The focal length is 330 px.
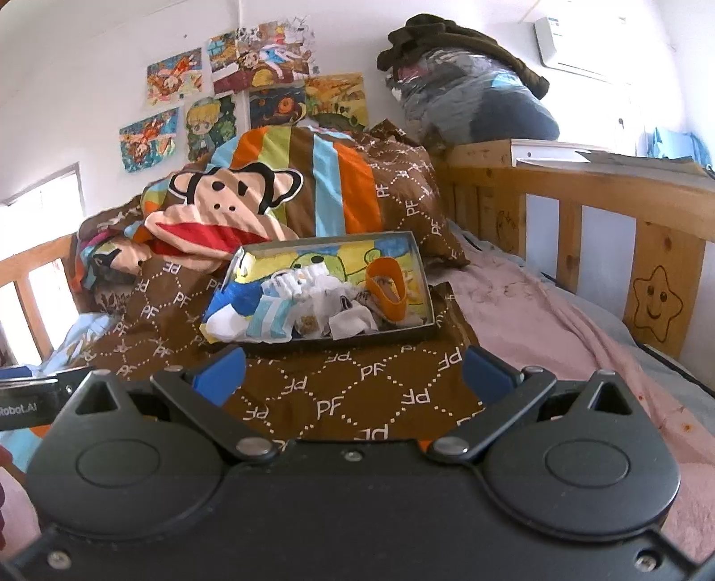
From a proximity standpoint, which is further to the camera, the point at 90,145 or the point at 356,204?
the point at 90,145

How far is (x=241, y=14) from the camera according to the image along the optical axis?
4.391 feet

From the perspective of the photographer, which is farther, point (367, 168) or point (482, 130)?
point (482, 130)

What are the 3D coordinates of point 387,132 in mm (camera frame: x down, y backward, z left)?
(-499, -1088, -117)

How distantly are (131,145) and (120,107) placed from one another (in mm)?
292

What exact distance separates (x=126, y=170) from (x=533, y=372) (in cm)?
216.9

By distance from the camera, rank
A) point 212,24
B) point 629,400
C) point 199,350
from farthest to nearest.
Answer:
point 212,24 → point 199,350 → point 629,400

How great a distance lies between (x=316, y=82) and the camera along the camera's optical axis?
145.2cm

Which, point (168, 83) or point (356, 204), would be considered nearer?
point (356, 204)

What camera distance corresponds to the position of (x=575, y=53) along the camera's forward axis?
1.24 metres

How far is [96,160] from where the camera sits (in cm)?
157.2

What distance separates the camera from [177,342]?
49.1cm

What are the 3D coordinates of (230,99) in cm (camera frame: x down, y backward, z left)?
(-91.4, -147.9, 63.7)

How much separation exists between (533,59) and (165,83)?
2.08m

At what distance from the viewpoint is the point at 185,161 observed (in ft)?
5.17

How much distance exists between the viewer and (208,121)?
4.955 feet

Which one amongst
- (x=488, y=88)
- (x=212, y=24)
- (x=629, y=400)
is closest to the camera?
(x=629, y=400)

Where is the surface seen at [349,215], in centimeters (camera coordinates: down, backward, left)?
(-14.4, -78.1, 1.1)

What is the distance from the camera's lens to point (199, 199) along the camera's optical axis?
77.8cm

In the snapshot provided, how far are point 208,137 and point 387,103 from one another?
0.93 metres

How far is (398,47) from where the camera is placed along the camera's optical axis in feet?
4.05

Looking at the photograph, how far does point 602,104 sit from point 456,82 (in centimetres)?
120.7

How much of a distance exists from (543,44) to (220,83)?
179.3 cm
